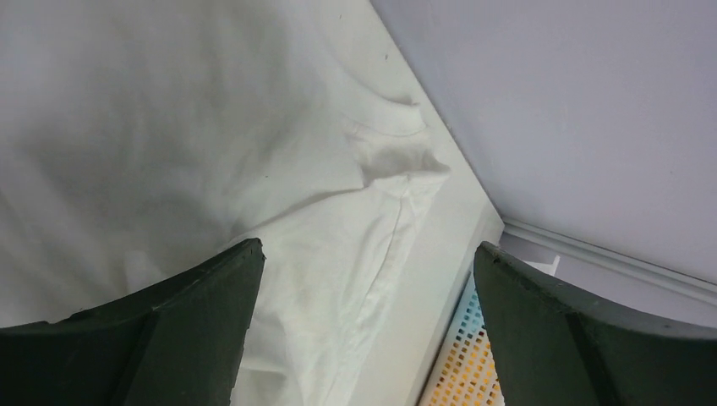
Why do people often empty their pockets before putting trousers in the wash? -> So that things like tissues, coins or keys don't get ruined or damage the machine.
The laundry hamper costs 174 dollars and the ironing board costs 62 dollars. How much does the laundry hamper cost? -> 174 dollars
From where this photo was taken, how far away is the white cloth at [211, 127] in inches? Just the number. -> 5
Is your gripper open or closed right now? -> It is open.
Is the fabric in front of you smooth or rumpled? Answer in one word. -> Rumpled
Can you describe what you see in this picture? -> A rumpled whitish cloth lies on a pale surface beneath two dark gripper fingers, with part of a dotted blue and orange-yellow item at the lower right.
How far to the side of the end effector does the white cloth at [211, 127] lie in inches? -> 2 left
